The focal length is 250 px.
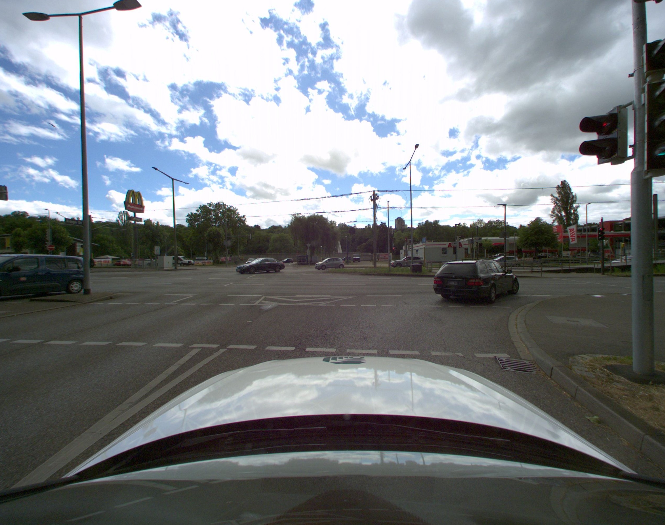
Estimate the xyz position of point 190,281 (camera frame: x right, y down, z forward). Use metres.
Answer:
(-9.81, 1.26, 18.04)

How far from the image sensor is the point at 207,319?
22.3 feet

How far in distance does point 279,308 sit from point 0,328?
6189 millimetres

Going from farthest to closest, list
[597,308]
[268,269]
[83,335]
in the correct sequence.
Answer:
[268,269]
[597,308]
[83,335]

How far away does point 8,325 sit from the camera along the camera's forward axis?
6396mm

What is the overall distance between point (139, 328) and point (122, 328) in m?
0.46

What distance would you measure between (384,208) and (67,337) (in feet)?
91.2

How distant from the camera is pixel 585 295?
929 cm

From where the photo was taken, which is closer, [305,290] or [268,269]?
[305,290]

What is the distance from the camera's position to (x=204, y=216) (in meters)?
65.1

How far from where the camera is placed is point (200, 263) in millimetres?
55204

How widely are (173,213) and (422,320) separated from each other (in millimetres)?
34062

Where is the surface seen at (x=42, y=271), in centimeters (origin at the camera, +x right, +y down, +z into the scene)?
(-1188, 34, 1087)

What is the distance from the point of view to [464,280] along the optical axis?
8.17m

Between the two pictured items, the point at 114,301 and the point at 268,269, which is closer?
the point at 114,301

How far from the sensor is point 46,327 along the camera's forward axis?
20.0 ft

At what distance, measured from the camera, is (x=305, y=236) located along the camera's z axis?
2807 inches

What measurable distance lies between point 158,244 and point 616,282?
62751 mm

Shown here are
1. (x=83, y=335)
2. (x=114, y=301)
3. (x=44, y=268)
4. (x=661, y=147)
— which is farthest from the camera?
(x=44, y=268)

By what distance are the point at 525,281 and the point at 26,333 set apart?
19817 millimetres

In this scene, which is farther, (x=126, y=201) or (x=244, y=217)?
(x=244, y=217)

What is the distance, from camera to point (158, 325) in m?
6.22

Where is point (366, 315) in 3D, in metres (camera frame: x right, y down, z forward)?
(0.94, 1.44, 7.01)
